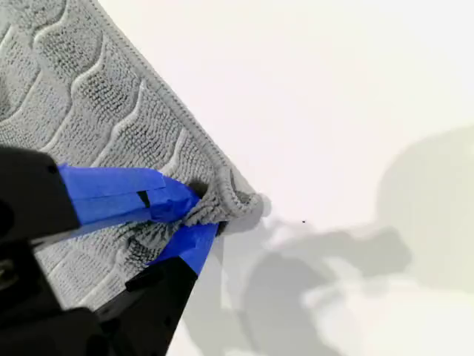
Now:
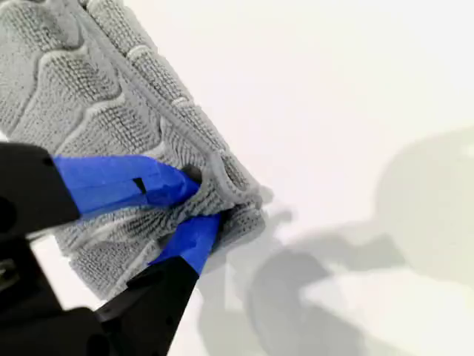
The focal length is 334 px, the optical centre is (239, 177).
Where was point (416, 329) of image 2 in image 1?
out of view
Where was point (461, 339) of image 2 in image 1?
out of view
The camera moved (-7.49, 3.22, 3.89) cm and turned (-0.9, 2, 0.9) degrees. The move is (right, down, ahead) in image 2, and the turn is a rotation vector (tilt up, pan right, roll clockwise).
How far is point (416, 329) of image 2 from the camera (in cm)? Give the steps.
In image 1: out of view, so can't triangulate
Depth ≈ 14.1 cm
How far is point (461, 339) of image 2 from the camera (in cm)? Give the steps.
In image 1: out of view, so can't triangulate
Depth ≈ 13.4 cm
